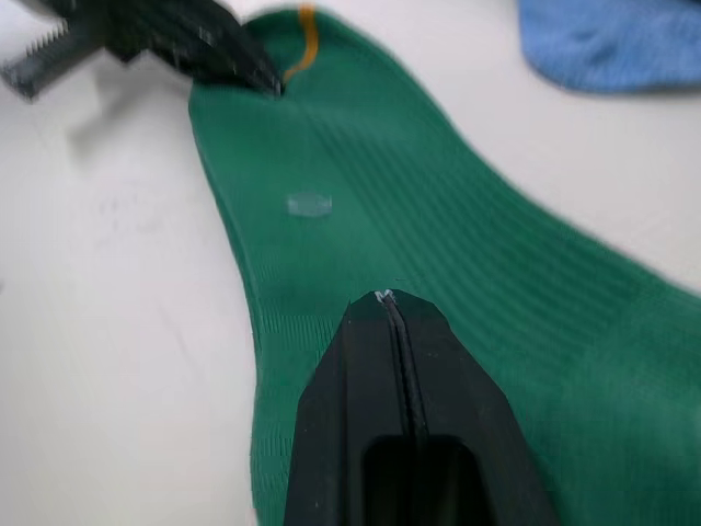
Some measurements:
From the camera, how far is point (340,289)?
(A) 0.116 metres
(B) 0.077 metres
A

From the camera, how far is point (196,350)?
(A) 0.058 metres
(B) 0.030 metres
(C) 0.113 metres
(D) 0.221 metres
C

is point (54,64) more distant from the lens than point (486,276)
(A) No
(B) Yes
B

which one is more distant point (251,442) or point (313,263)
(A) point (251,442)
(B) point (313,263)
B

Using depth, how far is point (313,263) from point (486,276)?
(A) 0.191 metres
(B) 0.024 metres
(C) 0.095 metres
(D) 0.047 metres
D

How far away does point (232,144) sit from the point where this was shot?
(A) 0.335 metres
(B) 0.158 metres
B

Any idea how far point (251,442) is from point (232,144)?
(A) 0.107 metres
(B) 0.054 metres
A

